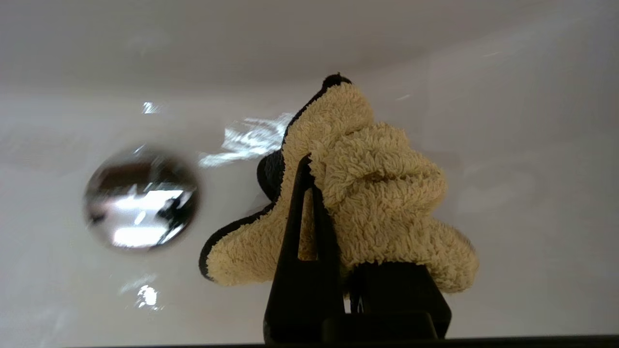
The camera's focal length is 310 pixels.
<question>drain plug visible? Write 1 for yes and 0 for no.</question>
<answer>1</answer>
